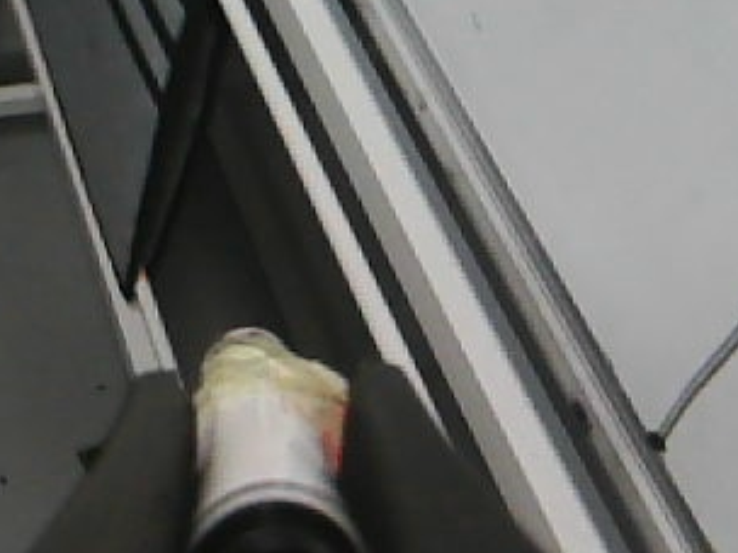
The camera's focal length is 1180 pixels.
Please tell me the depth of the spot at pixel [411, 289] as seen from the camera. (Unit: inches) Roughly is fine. 16in
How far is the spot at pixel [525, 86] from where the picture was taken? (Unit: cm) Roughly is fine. 33cm
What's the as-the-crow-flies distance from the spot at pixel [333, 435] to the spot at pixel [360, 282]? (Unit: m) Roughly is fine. 0.34m
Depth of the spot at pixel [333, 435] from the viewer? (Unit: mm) 113mm
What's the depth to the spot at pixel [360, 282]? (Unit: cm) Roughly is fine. 46cm
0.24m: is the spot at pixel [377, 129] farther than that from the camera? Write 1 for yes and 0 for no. 1
